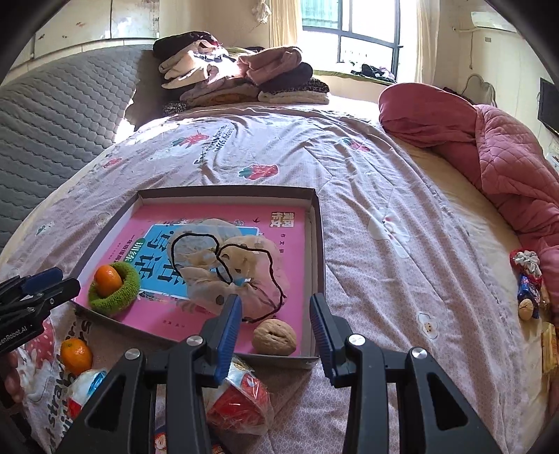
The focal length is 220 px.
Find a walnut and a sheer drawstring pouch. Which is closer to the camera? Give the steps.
Walnut: at (275, 337), depth ≈ 14.4 cm
Sheer drawstring pouch: at (231, 269), depth ≈ 18.0 cm
Comparison: 14.4 < 18.0
Answer: walnut
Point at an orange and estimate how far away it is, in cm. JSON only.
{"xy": [107, 279], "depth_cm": 17.6}
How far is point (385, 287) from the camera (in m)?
0.203
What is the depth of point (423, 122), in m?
0.494
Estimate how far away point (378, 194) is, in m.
0.330
